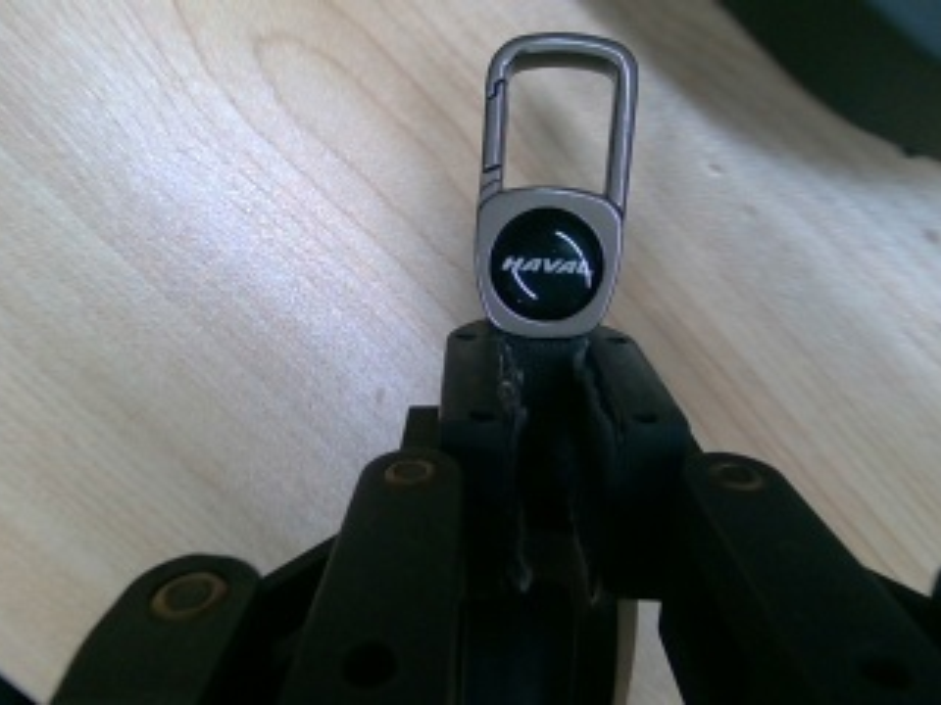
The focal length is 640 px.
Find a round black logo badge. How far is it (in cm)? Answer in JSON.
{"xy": [548, 251], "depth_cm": 8.8}
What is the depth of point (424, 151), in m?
0.115
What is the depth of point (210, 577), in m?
0.062
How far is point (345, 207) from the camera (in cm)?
11.8
